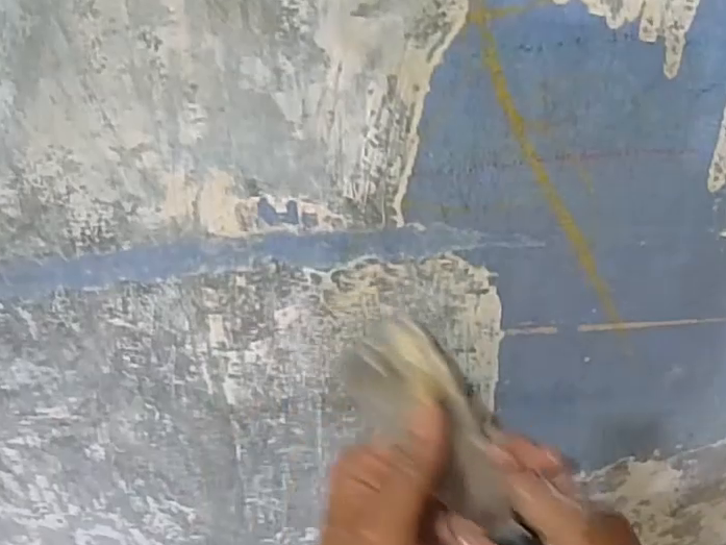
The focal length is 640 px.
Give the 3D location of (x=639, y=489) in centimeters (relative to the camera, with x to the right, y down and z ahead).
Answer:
(19.0, 14.5, 39.4)

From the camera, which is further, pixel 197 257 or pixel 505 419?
pixel 505 419

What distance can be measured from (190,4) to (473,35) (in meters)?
0.085

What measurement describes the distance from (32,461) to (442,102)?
0.976 ft

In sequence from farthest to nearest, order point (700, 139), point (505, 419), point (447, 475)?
1. point (505, 419)
2. point (447, 475)
3. point (700, 139)

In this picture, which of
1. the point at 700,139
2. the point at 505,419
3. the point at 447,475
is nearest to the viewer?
the point at 700,139

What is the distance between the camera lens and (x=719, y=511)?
436 mm

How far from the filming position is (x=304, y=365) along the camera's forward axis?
0.943 ft

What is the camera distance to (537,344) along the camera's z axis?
289mm

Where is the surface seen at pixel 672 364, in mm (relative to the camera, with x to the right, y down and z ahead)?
(161, 44, 305)

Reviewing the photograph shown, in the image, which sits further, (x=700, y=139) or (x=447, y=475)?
(x=447, y=475)

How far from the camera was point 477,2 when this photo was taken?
0.590 feet

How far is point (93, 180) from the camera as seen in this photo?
0.695ft

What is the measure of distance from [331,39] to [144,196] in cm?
8.6

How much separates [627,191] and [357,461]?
164 millimetres

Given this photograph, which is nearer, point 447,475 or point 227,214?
point 227,214

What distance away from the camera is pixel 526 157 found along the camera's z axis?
8.62 inches

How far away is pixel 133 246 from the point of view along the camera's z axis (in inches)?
9.21

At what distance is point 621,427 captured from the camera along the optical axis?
34.2 centimetres

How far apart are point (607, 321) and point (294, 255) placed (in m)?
0.145

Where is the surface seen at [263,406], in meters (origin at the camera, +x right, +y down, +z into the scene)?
(-0.049, 0.064, 0.305)

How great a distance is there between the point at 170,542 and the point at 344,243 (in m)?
0.284

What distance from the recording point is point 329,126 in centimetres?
20.7
